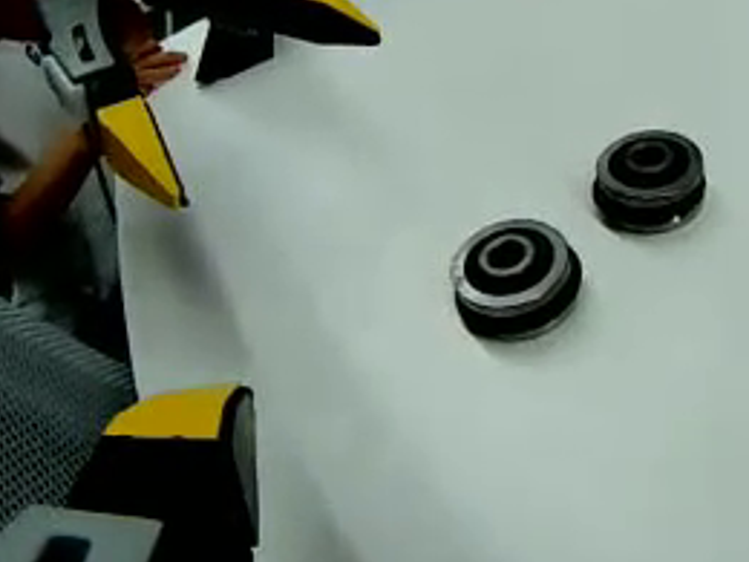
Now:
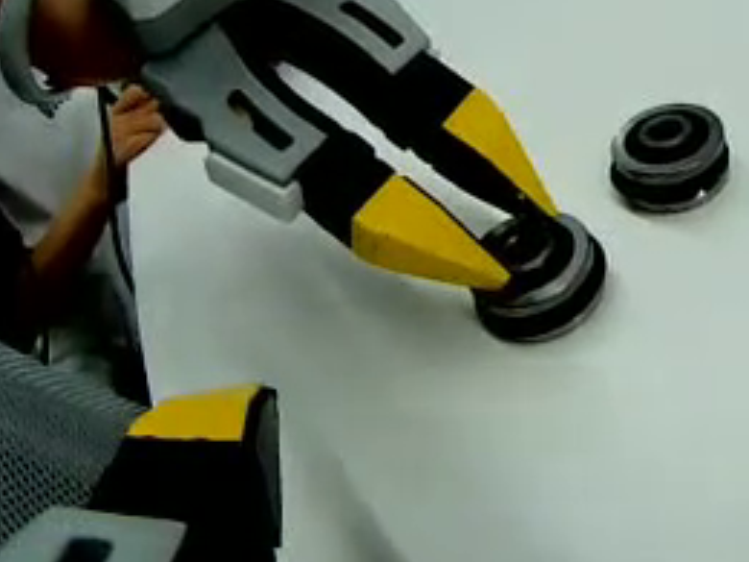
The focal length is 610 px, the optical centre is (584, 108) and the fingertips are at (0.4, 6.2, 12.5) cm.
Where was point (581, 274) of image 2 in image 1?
[559, 283]
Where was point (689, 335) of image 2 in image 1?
[657, 350]
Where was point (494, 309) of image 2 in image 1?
[471, 307]
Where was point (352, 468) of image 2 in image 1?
[326, 461]
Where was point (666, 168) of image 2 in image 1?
[646, 193]
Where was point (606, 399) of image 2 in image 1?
[581, 407]
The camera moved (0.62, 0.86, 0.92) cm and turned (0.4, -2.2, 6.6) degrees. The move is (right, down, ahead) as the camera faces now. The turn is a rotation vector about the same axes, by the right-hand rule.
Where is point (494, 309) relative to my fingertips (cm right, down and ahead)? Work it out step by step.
In image 1: (471, 307)
Lens distortion: small
Corrected for the turn = (471, 307) rotated by (-0.4, 2.2, -6.6) degrees = (518, 321)
Shift in x = 518 - 494 = 24 px
Pixels from centre = 518 - 584 = -66 px
Depth = (focal length × move right - pixels from centre × move ahead) / shift = (610 × 0.62 - (-66) × 0.92) / 24 = (378.2 - (-60.72)) / 24 = 438.92 / 24 = 18.3 cm
Right of the camera ≈ -2.9 cm
Down from the camera ≈ 6.3 cm
From the fingertips = (right, down, depth) - fingertips = (-2.9, 6.3, 18.3) - (0.4, 6.2, 12.5) = (-3.3, 0.1, 5.8) cm
Between the fingers? no
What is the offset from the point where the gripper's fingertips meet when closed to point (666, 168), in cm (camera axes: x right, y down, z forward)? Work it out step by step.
In image 1: (646, 193)
Lens distortion: small
Corrected for the turn = (646, 193) rotated by (-0.4, 2.2, -6.6) degrees = (679, 189)
Shift in y = 189 - 168 = 21 px
Pixels from centre = 189 - 108 = 81 px
Depth = (focal length × move down - pixels from centre × move ahead) / shift = (610 × 0.86 - 81 × 0.92) / 21 = (524.6 - 74.52) / 21 = 450.08 / 21 = 21.4 cm
Right of the camera = (x - centre x) × depth / focal length = (666 - 584) × 21.4 / 610 = 2.9 cm
Down from the camera = (y - centre y) × depth / focal length = (168 - 108) × 21.4 / 610 = 2.1 cm
From the fingertips = (right, down, depth) - fingertips = (2.9, 2.1, 21.4) - (0.4, 6.2, 12.5) = (2.5, -4.1, 8.9) cm
Between the fingers? no
